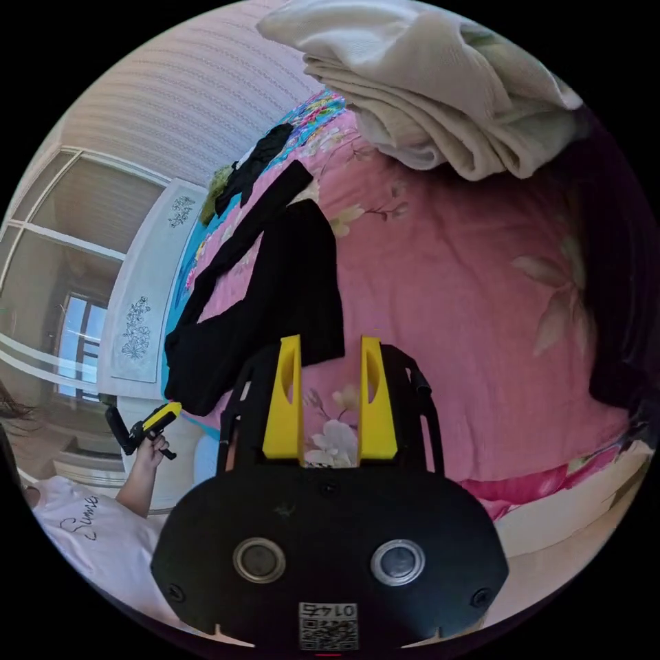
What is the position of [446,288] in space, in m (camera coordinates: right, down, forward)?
(0.099, -0.043, 0.148)

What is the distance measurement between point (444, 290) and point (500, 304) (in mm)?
50

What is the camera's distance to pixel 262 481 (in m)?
0.045

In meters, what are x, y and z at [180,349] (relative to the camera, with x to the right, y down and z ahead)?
(-0.570, 0.044, 0.593)

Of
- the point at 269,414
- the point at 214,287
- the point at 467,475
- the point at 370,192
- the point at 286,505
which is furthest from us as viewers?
the point at 214,287

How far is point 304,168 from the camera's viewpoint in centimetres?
33.0

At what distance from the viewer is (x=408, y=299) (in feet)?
0.550

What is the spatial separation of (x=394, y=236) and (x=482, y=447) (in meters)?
0.215

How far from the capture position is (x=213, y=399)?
37.7 centimetres

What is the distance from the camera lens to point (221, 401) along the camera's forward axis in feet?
1.254

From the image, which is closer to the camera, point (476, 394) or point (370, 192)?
point (476, 394)

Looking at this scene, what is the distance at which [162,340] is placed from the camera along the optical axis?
100.8 centimetres

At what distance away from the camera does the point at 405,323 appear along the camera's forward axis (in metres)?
0.166

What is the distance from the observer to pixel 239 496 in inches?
1.57

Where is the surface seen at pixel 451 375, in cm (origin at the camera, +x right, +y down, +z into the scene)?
(9.5, 2.9, 13.5)

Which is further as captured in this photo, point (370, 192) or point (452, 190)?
point (370, 192)

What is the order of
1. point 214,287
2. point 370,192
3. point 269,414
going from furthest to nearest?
point 214,287 > point 370,192 > point 269,414

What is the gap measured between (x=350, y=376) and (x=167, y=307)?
1.490m

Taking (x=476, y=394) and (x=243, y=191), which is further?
(x=243, y=191)

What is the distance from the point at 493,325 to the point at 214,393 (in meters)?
0.476

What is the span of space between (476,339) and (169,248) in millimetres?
1829

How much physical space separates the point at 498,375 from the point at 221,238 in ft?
2.762

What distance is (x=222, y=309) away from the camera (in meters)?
0.449
